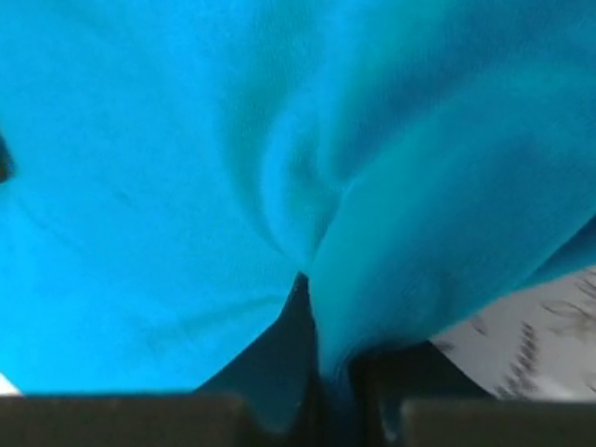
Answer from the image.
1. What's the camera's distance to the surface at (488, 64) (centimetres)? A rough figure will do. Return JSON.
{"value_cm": 9}
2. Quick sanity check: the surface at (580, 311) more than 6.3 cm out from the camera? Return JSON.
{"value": true}
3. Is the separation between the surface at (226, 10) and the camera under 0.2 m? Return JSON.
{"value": true}
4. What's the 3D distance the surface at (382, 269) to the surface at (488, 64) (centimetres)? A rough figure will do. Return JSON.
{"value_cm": 3}
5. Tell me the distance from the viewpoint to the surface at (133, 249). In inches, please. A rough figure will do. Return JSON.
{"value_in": 7}
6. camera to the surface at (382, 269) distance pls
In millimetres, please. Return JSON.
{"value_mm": 96}
